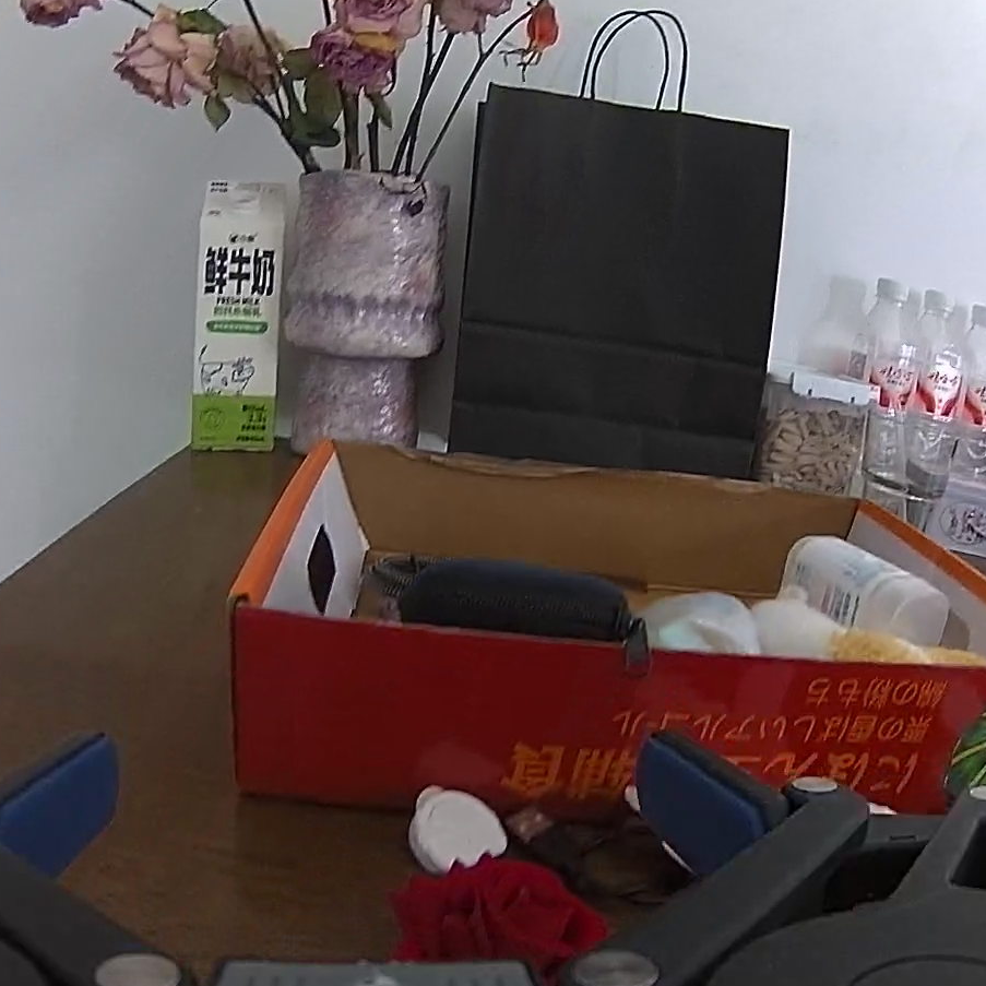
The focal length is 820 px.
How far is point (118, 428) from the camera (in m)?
0.80
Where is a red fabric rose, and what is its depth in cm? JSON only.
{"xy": [497, 915], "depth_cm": 17.6}
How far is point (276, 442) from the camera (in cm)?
72.9
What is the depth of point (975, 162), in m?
0.60
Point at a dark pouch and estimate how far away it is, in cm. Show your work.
Position in the image: (511, 594)
Edges: (406, 587), (630, 610)
Size in pixels = √((630 - 406)² + (610 - 587)²) = 225 px
Real size ≈ 6.6 cm
Distance from the camera = focal length × real size / size in pixels = 820 × 6.6 / 225 = 24.1 cm
